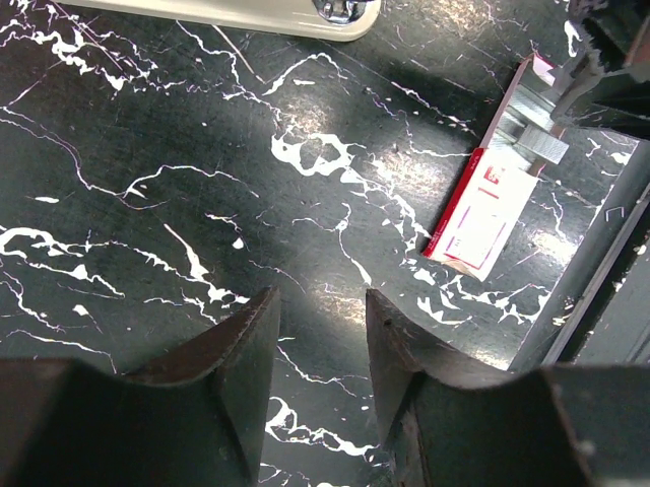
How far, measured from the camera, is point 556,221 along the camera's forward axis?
24.6 centimetres

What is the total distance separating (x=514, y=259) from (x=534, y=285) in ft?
0.082

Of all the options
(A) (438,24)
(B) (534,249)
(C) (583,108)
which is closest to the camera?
(C) (583,108)

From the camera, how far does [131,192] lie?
200 mm

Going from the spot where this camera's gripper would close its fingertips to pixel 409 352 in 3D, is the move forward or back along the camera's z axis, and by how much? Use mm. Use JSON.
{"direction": "back", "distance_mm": 63}

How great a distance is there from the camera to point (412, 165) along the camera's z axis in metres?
0.222

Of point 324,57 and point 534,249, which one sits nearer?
point 324,57

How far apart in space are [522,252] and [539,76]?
102mm

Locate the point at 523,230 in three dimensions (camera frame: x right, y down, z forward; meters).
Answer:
(0.122, -0.010, 0.243)

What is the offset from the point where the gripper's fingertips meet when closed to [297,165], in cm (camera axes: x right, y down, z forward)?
(-1.4, -6.3, 6.2)

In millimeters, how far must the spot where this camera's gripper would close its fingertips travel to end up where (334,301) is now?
85

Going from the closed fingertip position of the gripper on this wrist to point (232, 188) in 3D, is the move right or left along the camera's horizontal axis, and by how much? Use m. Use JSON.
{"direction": "left", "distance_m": 0.048}

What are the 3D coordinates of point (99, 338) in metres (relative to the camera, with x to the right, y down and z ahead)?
(-0.124, 0.050, 0.215)

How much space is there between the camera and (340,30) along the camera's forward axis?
0.193m

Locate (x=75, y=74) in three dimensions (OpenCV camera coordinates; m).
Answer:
(-0.118, -0.081, 0.184)

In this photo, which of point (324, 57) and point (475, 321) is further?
point (475, 321)

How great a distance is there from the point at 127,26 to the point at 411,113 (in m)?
0.146

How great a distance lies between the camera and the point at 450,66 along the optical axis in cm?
21.3

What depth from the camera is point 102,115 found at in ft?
0.623

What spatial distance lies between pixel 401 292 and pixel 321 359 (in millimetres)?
63

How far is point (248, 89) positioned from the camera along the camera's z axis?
0.651ft

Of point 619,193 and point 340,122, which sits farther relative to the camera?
point 619,193

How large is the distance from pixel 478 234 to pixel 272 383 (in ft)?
0.492

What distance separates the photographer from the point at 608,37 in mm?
106

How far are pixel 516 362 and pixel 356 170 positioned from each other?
18.6 centimetres

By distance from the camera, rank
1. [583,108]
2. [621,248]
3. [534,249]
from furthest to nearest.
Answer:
1. [621,248]
2. [534,249]
3. [583,108]

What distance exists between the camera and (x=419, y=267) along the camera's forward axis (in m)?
0.237
